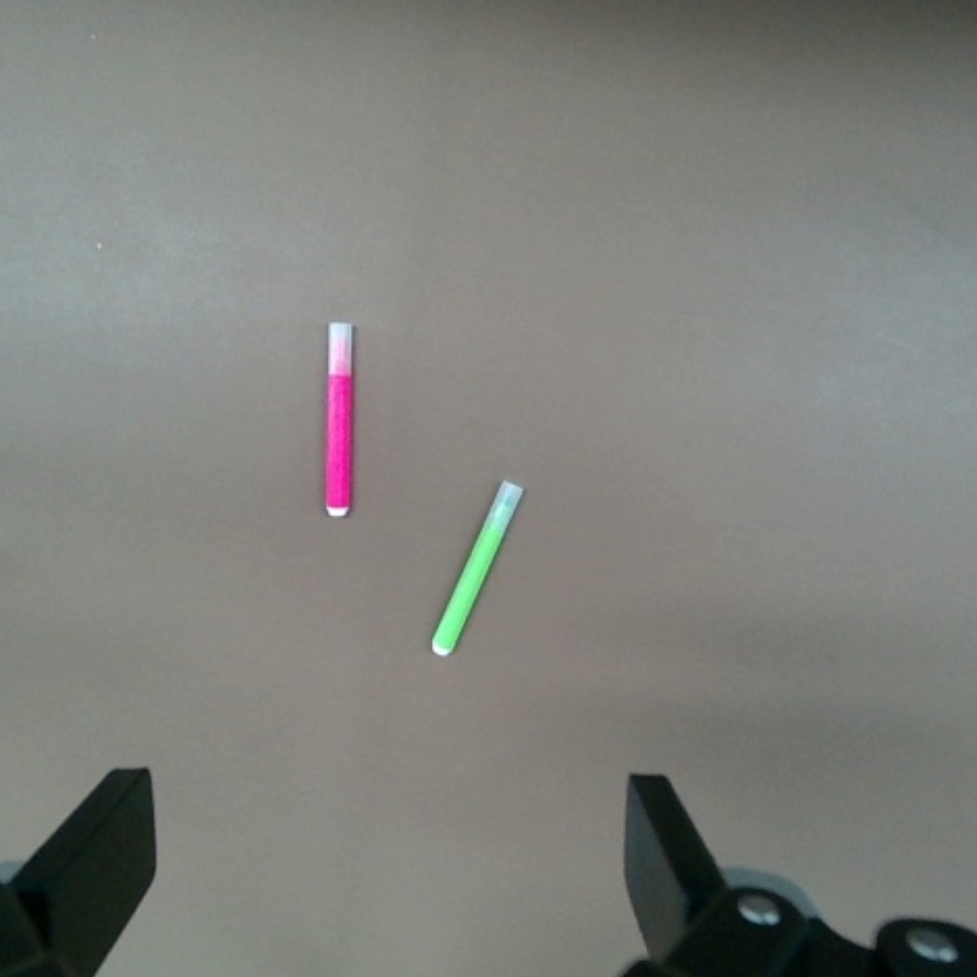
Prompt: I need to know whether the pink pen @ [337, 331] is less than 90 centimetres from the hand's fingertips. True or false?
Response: True

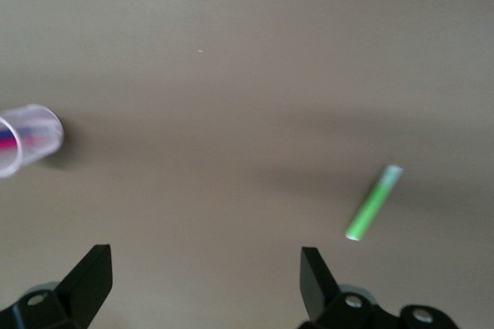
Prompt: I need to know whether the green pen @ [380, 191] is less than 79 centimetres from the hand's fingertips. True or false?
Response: True

